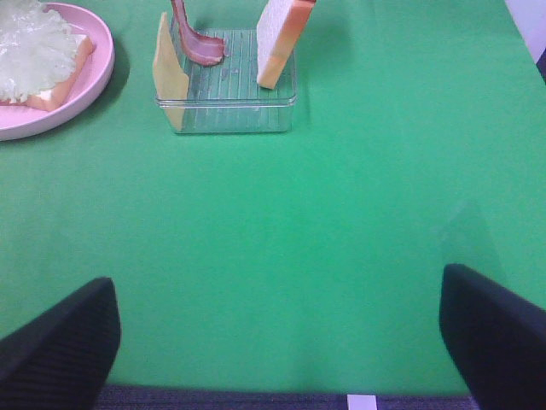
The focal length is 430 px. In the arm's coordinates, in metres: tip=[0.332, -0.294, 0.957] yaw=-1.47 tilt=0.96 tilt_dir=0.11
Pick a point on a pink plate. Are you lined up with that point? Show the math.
Pink plate: pixel (20, 121)
Spot straight below the gripper: (270, 408)
Offset right in the image ≈ -0.254 m
Offset up in the image ≈ 0.265 m
Image right, in the arm's axes = (cos(yaw), sin(yaw)) = (cos(-1.47), sin(-1.47)) = (0.101, -0.995)
Image up, in the arm's axes = (-sin(yaw), cos(yaw)) = (0.995, 0.101)
Move = offset right × image right + offset up × image up = -0.254 × (0.101, -0.995) + 0.265 × (0.995, 0.101) = (0.238, 0.279) m
Target = tip + move = (0.332, -0.294) + (0.238, 0.279) = (0.570, -0.015) m
Length of the move = √(0.238² + 0.279²) = 0.367 m
Lined up (within 0.02 m)? 0.367 ≥ 0.02, so no
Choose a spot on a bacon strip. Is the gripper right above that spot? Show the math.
Bacon strip: pixel (201, 49)
Spot straight below the gripper: (270, 408)
Offset right in the image ≈ -0.078 m
Offset up in the image ≈ 0.377 m
Image right, in the arm's axes = (cos(yaw), sin(yaw)) = (cos(-1.47), sin(-1.47)) = (0.101, -0.995)
Image up, in the arm's axes = (-sin(yaw), cos(yaw)) = (0.995, 0.101)
Move = offset right × image right + offset up × image up = -0.078 × (0.101, -0.995) + 0.377 × (0.995, 0.101) = (0.367, 0.116) m
Target = tip + move = (0.332, -0.294) + (0.367, 0.116) = (0.699, -0.178) m
Length of the move = √(0.367² + 0.116²) = 0.385 m
Lined up (within 0.02 m)? 0.385 ≥ 0.02, so no
